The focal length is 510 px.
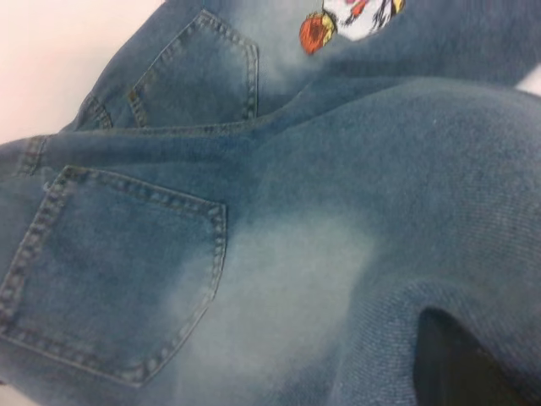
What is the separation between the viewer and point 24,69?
1.980ft

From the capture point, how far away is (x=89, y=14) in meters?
0.539

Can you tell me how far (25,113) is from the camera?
0.601 meters

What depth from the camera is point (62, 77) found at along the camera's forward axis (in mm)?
562

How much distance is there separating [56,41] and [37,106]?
0.076 metres

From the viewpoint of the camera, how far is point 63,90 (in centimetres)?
56.2

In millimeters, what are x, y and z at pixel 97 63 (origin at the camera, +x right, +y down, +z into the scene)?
(-172, -148, 530)

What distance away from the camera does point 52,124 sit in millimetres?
572

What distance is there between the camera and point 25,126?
60.1 centimetres

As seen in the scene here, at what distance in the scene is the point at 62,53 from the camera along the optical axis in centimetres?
56.2

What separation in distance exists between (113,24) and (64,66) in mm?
85

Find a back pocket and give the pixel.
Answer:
[118, 280]

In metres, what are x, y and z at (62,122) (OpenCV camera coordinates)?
(-0.221, -0.093, 0.563)
